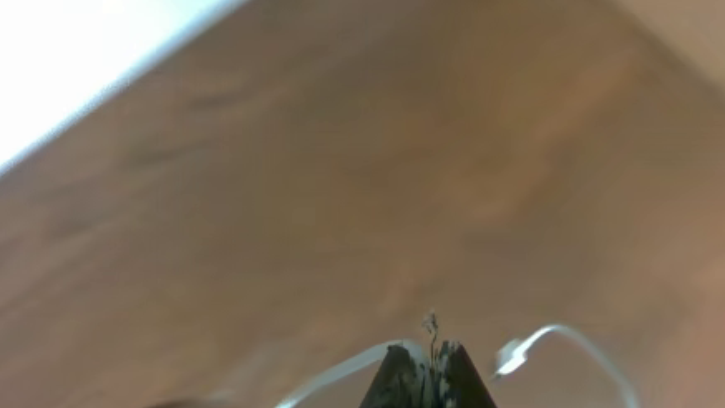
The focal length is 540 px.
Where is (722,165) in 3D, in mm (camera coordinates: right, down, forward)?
(335, -36, 468)

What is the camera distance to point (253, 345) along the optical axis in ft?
1.55

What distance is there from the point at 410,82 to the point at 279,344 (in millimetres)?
273

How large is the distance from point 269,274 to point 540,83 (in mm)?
313

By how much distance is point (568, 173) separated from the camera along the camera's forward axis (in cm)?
48.3

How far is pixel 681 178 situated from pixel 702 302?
0.374 ft

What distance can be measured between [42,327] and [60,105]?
20.4 cm

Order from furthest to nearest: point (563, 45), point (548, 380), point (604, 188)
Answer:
point (563, 45) → point (604, 188) → point (548, 380)

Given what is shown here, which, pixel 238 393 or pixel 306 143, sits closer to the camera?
pixel 238 393

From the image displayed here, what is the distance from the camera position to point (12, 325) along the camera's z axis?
504 mm

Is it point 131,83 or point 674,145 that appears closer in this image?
point 674,145

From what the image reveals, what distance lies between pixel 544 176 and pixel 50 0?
1.437 ft

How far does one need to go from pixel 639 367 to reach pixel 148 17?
54.1 cm

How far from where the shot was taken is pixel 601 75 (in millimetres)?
506

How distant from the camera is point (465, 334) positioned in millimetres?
455

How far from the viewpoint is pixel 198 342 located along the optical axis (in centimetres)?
48.1

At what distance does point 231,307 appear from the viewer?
1.592 ft

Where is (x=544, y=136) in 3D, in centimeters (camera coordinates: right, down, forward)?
(17.3, -6.4, 49.5)

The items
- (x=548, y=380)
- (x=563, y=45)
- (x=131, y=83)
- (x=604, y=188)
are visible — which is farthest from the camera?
(x=131, y=83)

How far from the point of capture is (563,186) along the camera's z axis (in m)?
0.48

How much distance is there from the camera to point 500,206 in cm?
48.2

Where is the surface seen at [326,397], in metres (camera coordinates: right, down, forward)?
(-0.029, 0.162, 0.455)
